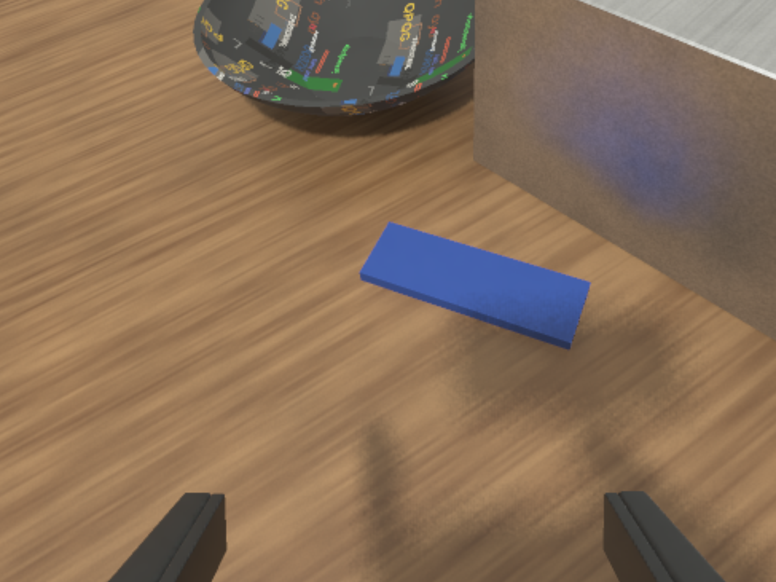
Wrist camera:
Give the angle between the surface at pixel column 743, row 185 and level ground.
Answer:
90 deg
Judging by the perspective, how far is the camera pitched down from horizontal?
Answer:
56 deg
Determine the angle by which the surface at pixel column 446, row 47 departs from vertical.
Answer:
53 deg
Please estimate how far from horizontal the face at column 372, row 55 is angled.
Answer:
0 deg
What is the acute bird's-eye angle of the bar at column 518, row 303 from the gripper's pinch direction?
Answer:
24 deg
